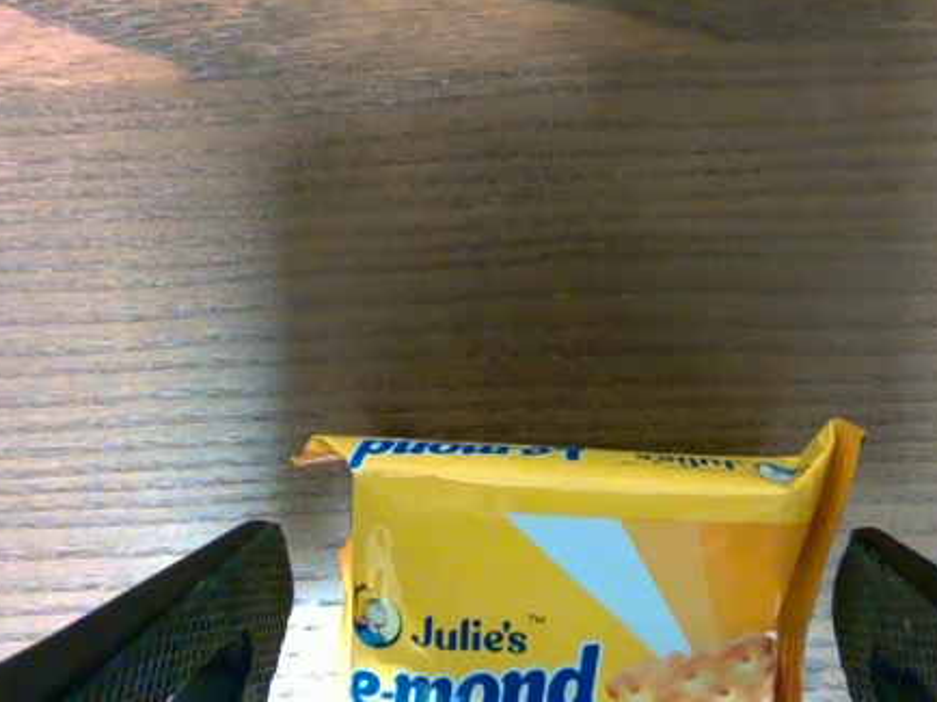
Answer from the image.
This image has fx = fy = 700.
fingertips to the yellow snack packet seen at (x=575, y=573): 1.0cm.
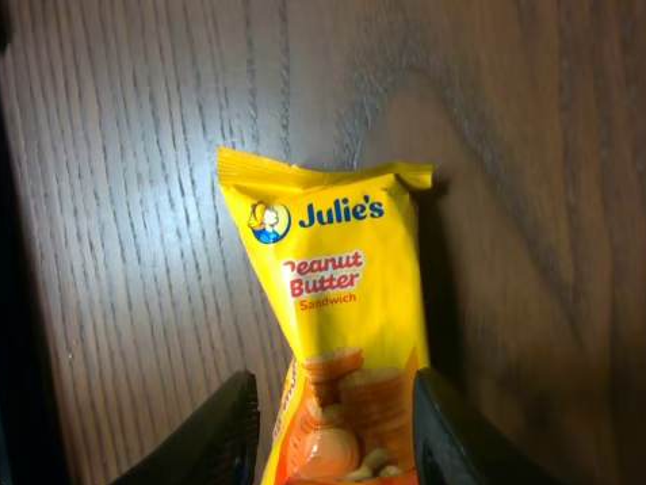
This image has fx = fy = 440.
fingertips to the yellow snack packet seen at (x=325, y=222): 4.7cm.
